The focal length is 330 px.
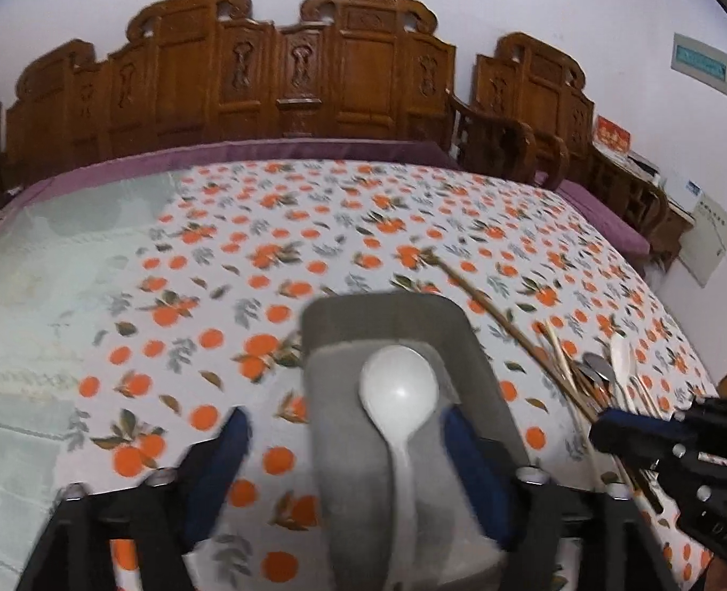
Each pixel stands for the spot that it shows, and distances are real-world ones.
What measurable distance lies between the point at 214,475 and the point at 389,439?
0.14 m

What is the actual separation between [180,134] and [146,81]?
30.0 cm

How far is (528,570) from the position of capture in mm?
42

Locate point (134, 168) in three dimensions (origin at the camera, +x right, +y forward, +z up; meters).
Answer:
(-0.756, 0.849, 0.450)

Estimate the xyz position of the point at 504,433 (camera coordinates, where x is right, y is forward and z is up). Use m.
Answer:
(0.090, 0.179, -0.085)

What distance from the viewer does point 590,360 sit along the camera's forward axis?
11.18 inches

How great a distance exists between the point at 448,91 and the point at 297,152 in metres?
0.68

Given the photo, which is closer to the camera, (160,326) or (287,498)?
(287,498)

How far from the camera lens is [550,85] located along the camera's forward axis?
110.1 cm

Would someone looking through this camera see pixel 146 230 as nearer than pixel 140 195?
Yes

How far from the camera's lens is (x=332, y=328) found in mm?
244

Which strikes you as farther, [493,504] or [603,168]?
[603,168]

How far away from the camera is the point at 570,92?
3.668ft

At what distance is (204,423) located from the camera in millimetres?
199

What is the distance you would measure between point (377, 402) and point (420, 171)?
20.83 inches

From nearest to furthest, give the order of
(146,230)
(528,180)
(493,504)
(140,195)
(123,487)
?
(493,504) < (123,487) < (146,230) < (140,195) < (528,180)

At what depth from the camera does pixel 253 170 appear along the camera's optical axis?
536 mm

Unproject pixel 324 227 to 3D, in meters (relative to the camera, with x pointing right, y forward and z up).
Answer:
(-0.048, 0.406, 0.086)

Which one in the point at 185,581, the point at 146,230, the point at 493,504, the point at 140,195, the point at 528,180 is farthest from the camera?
the point at 528,180

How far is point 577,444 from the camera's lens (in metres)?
0.22

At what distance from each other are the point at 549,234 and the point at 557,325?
0.829 feet

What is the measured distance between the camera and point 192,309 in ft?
0.91

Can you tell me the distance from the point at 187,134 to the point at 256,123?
0.890 feet
